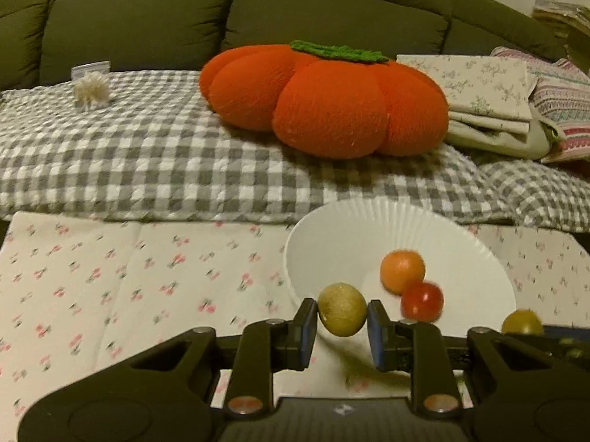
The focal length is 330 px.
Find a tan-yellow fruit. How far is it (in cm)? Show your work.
Pixel: (342, 310)
Edge pixels: (338, 282), (346, 337)
Size in pixels = √((346 - 338)² + (337 - 282)²) = 56 px
Physical size ≈ 2.6 cm
Distance = focal length × physical size / size in pixels = 330 × 2.6 / 56 = 15.3 cm
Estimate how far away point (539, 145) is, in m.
0.56
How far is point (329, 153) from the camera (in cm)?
36.0
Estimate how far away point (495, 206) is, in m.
0.42
